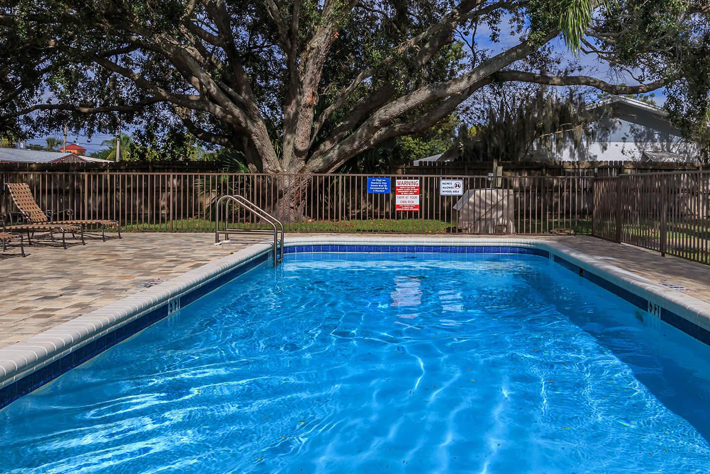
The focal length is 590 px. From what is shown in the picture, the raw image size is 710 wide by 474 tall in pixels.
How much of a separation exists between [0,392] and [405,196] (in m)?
10.6

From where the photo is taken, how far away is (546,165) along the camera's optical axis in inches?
772

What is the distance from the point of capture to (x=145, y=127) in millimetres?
22314

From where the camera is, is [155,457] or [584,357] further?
[584,357]

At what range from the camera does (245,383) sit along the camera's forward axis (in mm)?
5030

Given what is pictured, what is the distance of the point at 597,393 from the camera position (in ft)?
14.8

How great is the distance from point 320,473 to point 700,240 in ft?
22.8

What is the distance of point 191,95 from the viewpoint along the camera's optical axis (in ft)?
58.9

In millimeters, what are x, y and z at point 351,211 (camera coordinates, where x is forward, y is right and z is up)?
(18993, -41, 839)

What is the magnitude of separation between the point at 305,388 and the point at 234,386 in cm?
57

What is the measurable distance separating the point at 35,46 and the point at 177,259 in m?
11.0

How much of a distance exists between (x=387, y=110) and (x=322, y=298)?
365 inches

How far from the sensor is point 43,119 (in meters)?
21.1

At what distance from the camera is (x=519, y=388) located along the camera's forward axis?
15.4 ft

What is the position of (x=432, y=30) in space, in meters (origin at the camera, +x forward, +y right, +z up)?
(16.44, 2.21, 5.87)

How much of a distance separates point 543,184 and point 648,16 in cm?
478

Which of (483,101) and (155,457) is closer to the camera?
(155,457)

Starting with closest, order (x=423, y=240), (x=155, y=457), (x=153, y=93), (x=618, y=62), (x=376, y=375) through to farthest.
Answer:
(x=155, y=457)
(x=376, y=375)
(x=423, y=240)
(x=618, y=62)
(x=153, y=93)

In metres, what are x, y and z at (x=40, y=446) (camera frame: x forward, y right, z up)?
(3.86, -1.84, -1.23)

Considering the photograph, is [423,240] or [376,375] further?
[423,240]

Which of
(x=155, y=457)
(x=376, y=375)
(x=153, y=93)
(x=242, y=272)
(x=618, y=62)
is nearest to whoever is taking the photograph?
(x=155, y=457)

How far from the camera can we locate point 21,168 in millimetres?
22057

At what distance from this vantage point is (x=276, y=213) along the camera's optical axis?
15443 millimetres
